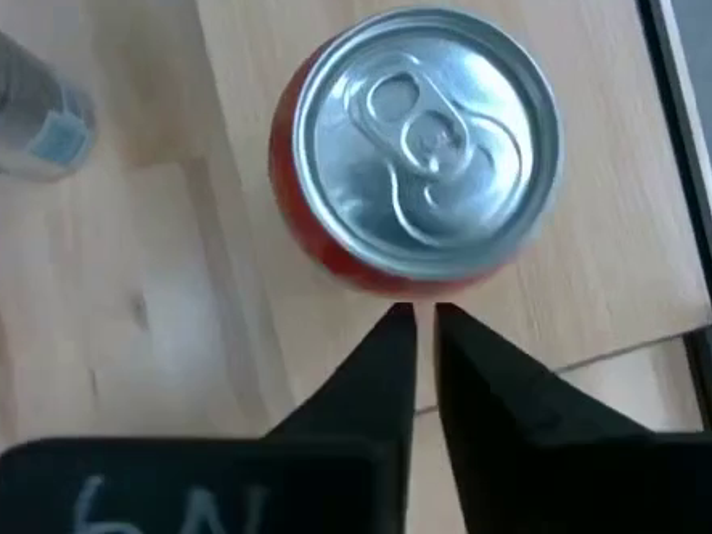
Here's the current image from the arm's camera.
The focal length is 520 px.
For the red can at <420, 134>, is its width over 30 mm?
a: Yes
b: No
Answer: a
how far between the red can at <420, 134> and the thin black frame bar at <677, 108>
a: 229 mm
b: 113 mm
Answer: a
